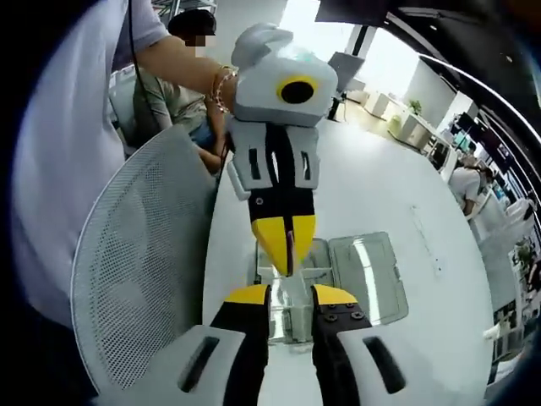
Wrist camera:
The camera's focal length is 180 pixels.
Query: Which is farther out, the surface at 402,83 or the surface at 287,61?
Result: surface at 402,83
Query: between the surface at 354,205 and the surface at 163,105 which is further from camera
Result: surface at 163,105
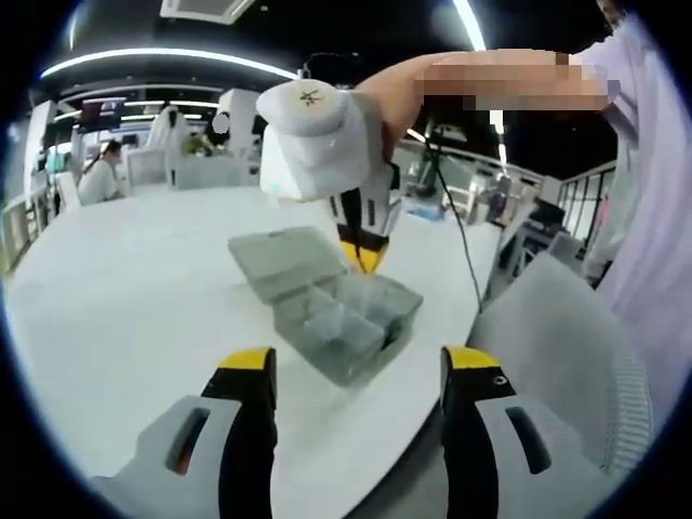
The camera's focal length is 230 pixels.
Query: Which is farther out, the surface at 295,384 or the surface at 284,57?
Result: surface at 284,57
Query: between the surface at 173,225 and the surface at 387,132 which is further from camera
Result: surface at 173,225
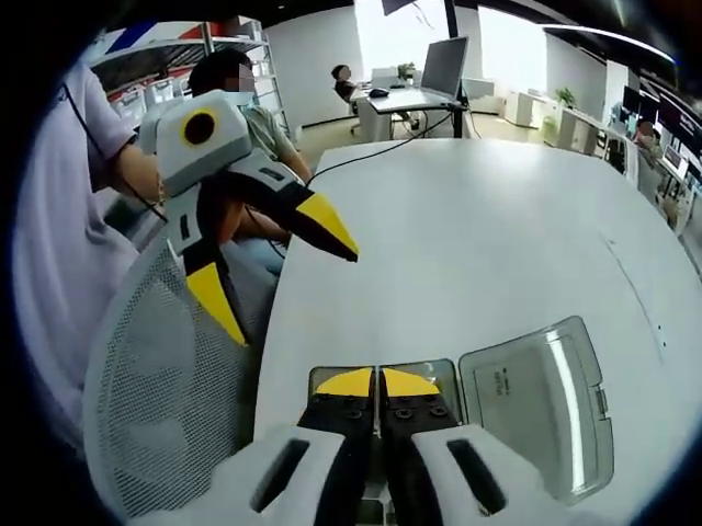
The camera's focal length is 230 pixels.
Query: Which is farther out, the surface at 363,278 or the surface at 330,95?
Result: surface at 330,95
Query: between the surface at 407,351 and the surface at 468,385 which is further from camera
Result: surface at 407,351
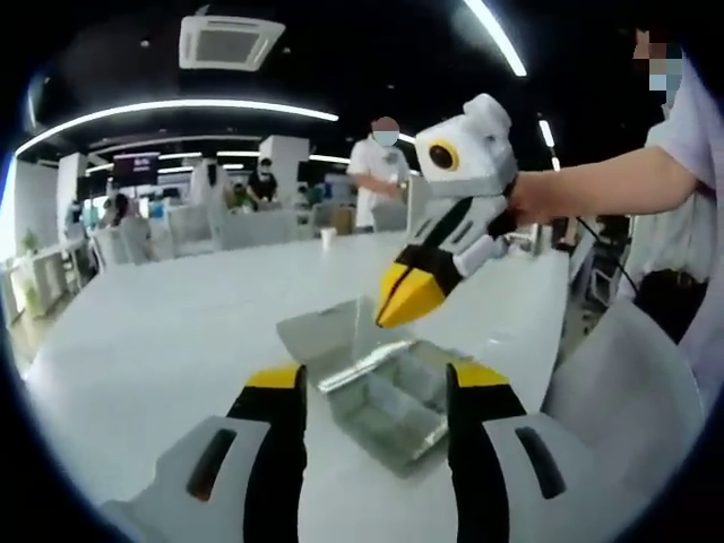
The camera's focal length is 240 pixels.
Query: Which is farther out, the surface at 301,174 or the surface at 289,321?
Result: surface at 301,174
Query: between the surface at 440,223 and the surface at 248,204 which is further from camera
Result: surface at 248,204
